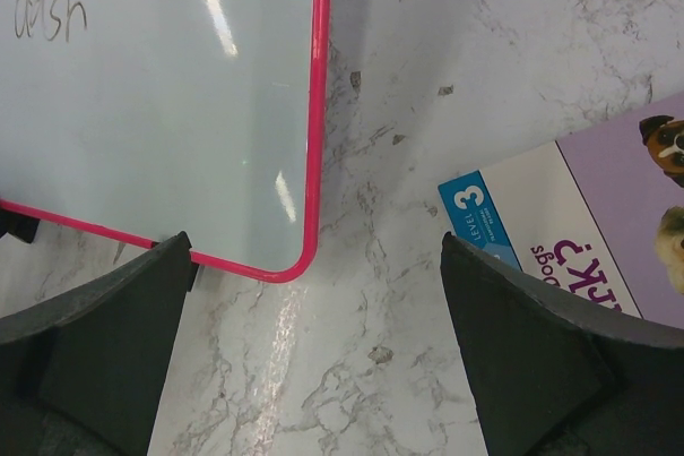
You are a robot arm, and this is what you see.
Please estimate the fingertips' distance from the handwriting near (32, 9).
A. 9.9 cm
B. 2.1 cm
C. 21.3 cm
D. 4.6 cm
C. 21.3 cm
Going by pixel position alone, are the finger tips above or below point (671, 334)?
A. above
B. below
A. above
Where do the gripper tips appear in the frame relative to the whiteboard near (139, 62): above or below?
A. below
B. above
A. below
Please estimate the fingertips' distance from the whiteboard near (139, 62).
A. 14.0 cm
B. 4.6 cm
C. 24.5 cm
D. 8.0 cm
A. 14.0 cm
